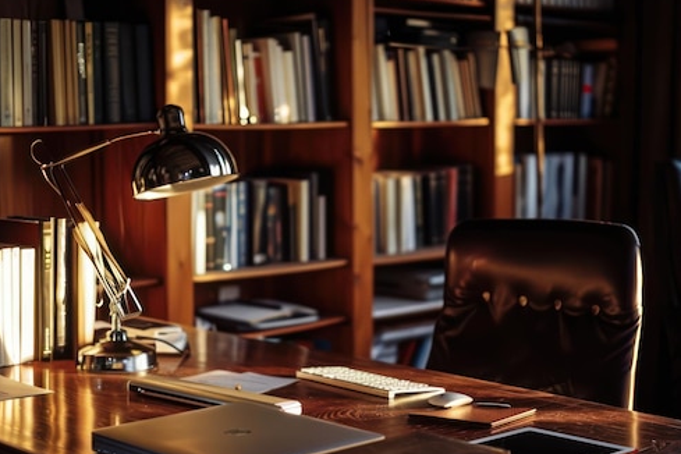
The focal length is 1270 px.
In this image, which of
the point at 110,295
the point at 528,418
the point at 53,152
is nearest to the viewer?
the point at 528,418

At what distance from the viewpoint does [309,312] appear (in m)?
3.93

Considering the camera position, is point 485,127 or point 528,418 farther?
point 485,127

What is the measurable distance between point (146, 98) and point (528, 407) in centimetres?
162

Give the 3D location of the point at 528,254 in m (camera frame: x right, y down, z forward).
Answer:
(0.42, 0.06, 2.83)

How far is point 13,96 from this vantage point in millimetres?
3248

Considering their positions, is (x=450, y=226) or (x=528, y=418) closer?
(x=528, y=418)

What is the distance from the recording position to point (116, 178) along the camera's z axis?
11.8 feet

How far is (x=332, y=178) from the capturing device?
13.3ft

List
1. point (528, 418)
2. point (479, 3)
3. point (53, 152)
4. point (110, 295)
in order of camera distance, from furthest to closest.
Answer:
point (479, 3) → point (53, 152) → point (110, 295) → point (528, 418)

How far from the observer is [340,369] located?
8.54 ft

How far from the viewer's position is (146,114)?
138 inches

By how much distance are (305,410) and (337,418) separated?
8 centimetres

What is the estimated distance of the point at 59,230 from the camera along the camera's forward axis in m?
2.83

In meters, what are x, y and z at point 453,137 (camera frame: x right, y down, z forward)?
(0.40, -0.32, 4.58)

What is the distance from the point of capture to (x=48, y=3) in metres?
3.51

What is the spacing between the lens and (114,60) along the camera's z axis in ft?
11.2

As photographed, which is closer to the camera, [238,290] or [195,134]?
[195,134]

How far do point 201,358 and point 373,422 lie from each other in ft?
2.25

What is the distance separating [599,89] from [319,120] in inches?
57.3

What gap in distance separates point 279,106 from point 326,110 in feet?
0.61

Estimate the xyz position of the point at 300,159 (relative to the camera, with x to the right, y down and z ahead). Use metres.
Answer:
(-0.13, -0.22, 4.14)

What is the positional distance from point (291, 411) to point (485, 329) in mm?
768
